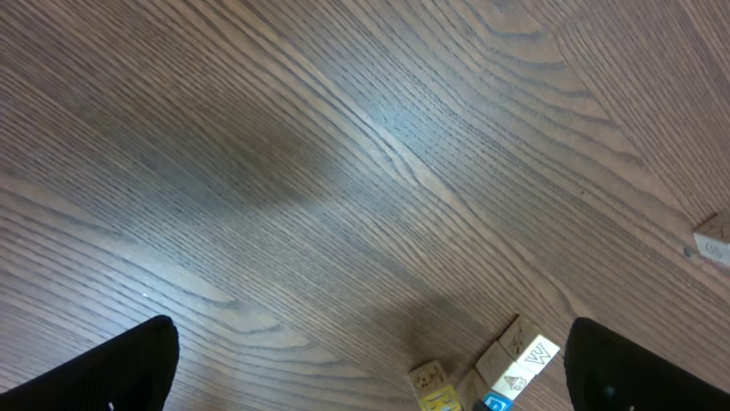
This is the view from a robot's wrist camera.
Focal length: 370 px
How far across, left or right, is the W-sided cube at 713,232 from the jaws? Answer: Close to 310 millimeters to the right.
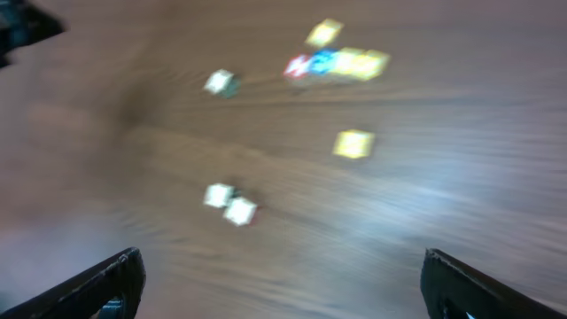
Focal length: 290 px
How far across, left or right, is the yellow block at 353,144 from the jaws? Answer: Close to 85 millimeters to the right.
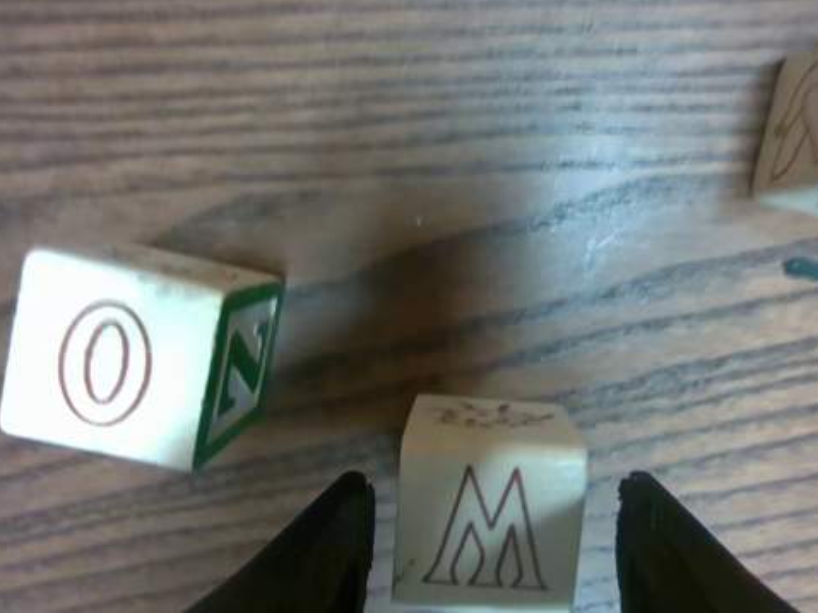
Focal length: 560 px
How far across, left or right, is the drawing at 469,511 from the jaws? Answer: Close to 2 millimeters to the left.
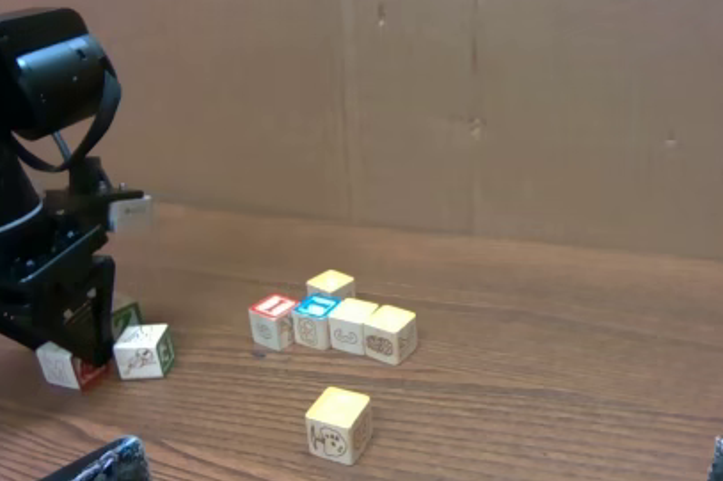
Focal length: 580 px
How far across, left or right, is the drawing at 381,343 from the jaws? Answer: Close to 35 millimeters to the left.
